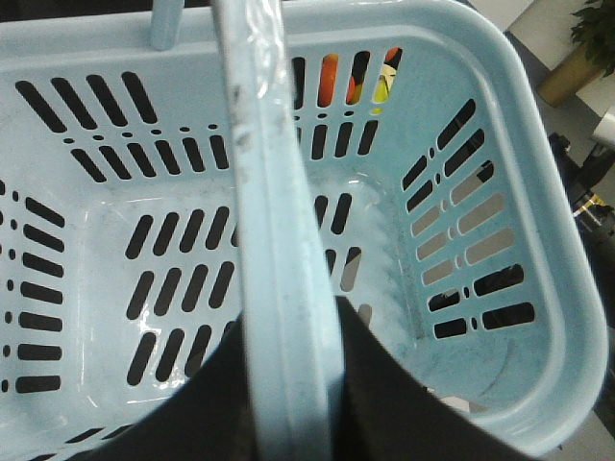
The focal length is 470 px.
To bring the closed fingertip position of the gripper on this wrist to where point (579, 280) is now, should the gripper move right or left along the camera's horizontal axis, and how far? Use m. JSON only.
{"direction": "right", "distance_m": 0.111}

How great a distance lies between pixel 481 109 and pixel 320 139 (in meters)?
0.13

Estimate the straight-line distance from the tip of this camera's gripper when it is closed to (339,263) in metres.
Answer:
0.23

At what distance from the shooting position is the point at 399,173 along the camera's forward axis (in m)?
0.33

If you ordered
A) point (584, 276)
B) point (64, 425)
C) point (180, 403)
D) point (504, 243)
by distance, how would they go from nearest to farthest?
point (180, 403) → point (584, 276) → point (504, 243) → point (64, 425)

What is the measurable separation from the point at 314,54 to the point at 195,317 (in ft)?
0.63

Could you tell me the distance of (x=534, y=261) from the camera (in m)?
0.20

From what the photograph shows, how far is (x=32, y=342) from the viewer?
0.28 m

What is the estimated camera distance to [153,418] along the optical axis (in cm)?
6.9

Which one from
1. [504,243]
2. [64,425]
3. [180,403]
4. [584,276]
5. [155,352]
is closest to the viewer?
[180,403]

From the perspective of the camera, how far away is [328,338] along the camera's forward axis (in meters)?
0.08

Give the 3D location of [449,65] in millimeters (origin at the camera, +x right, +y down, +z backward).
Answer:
(74, -70, -231)

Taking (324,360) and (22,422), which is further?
(22,422)

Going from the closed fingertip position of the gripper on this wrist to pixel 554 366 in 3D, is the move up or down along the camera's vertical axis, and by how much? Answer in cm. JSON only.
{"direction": "down", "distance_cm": 3.2}

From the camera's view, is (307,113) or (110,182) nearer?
(307,113)

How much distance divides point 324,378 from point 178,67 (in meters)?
0.19

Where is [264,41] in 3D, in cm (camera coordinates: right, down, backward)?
(-0.6, -3.4, -9.6)

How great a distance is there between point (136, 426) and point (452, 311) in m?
0.25

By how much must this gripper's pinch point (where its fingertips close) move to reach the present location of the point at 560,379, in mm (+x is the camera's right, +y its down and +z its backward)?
(104, 37, -68)

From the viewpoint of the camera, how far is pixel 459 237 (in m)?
0.27

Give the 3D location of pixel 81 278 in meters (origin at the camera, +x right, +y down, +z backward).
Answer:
(-0.145, 0.046, -0.322)

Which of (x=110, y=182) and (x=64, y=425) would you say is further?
(x=110, y=182)

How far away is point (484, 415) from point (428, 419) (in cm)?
13.7

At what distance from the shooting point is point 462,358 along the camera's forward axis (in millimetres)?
261

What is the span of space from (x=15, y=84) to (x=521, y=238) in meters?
0.25

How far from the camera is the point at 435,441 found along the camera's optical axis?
2.45 inches

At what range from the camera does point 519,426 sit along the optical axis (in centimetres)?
17.8
